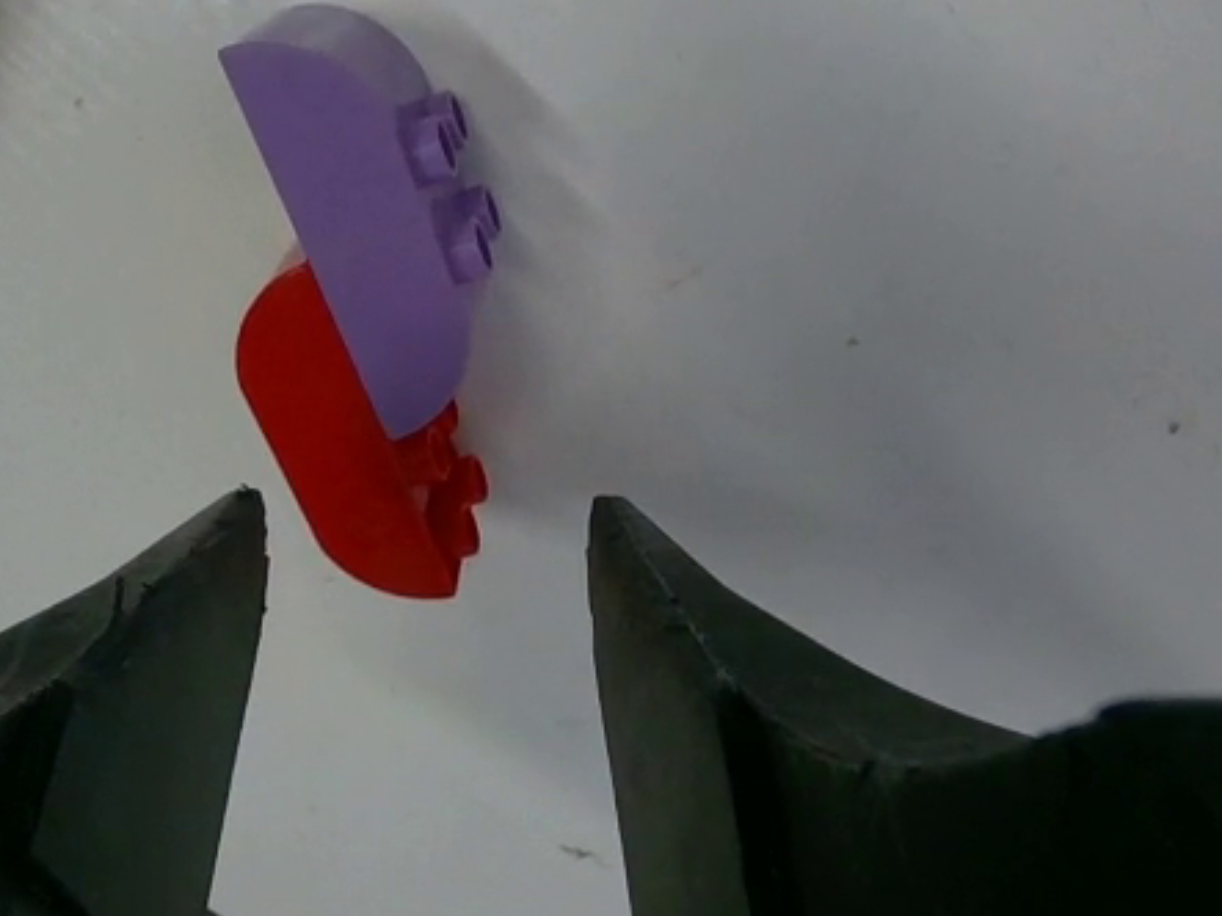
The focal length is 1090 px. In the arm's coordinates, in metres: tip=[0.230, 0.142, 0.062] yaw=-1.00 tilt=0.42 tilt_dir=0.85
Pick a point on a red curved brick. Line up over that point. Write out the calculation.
Red curved brick: pixel (359, 467)
Going straight down, the gripper lands at: (471, 352)
Error right in the picture: about -0.014 m
Error up in the picture: about -0.007 m
Picture right, in the arm's axes = (cos(yaw), sin(yaw)) = (cos(-1.00), sin(-1.00)) = (0.540, -0.841)
Picture up, in the arm's axes = (-sin(yaw), cos(yaw)) = (0.841, 0.540)
Move = error right * picture right + error up * picture up = -0.014 * (0.540, -0.841) + (-0.007) * (0.841, 0.540) = (-0.013, 0.008) m
Goal = tip + move = (0.230, 0.142) + (-0.013, 0.008) = (0.217, 0.150) m
Distance to move = sqrt((-0.013)^2 + 0.008^2) = 0.015 m
Lined up before moving (within 0.02 m)? 0.015 < 0.02, so yes
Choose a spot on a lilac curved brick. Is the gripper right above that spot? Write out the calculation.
Lilac curved brick: pixel (362, 235)
Going straight down, the gripper lands at: (471, 352)
Error right in the picture: about -0.011 m
Error up in the picture: about 0.033 m
Picture right, in the arm's axes = (cos(yaw), sin(yaw)) = (cos(-1.00), sin(-1.00)) = (0.540, -0.841)
Picture up, in the arm's axes = (-sin(yaw), cos(yaw)) = (0.841, 0.540)
Move = error right * picture right + error up * picture up = -0.011 * (0.540, -0.841) + 0.033 * (0.841, 0.540) = (0.022, 0.027) m
Goal = tip + move = (0.230, 0.142) + (0.022, 0.027) = (0.252, 0.169) m
Distance to move = sqrt(0.022^2 + 0.027^2) = 0.035 m
Lined up (within 0.02 m)? 0.035 >= 0.02, so no
